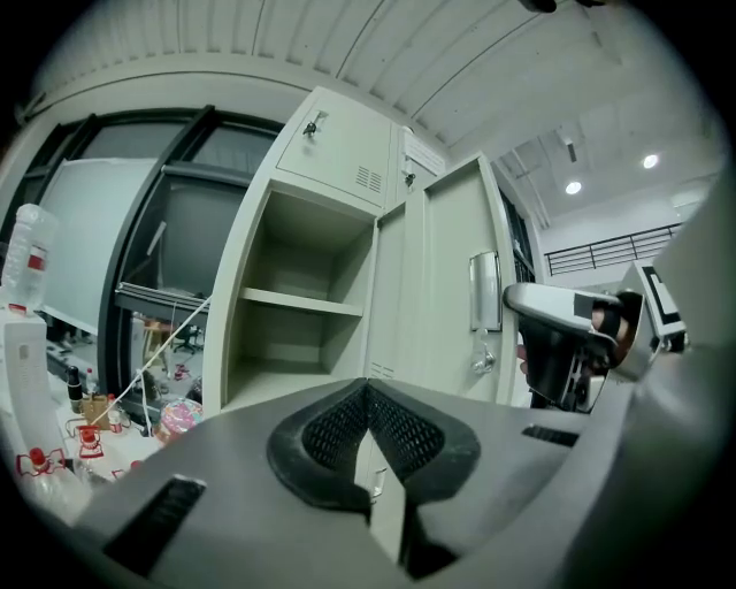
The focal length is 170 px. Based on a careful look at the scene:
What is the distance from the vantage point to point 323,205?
345mm

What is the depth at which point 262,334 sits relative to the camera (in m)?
0.581

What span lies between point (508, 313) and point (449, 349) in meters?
0.084

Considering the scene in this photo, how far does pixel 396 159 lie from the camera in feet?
1.469

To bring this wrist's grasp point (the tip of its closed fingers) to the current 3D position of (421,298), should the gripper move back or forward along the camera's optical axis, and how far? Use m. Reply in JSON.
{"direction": "forward", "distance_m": 0.121}

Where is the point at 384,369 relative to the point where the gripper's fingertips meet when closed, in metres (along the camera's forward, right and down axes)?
(0.174, 0.020, 0.078)

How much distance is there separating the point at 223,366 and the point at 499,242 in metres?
0.412

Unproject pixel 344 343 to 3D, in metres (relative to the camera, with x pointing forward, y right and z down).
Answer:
(0.459, -0.065, 0.135)

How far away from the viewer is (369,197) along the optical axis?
1.244ft

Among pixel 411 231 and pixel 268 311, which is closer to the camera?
pixel 411 231

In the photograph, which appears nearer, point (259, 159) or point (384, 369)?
point (384, 369)

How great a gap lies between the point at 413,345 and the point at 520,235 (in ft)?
18.469

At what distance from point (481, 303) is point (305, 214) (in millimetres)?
414

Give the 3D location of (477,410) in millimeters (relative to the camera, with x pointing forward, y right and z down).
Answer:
(63, 50, 53)

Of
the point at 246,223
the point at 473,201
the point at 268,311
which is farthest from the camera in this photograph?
the point at 268,311

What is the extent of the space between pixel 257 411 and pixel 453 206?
302mm

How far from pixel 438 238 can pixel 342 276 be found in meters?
0.389

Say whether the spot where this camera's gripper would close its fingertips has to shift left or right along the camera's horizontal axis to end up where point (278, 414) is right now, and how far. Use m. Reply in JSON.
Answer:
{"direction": "left", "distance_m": 0.048}

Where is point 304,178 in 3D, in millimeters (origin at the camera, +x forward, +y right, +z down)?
(306, -131, -236)

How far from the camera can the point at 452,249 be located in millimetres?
219

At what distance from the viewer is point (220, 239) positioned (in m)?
0.829

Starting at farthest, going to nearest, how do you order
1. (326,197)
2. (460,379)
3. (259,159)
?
1. (259,159)
2. (326,197)
3. (460,379)

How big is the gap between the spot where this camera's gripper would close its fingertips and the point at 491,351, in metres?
0.127

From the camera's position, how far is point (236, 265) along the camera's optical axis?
23.6 centimetres

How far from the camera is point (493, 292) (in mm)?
159

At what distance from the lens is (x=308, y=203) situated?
0.340m

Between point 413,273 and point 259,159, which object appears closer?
point 413,273
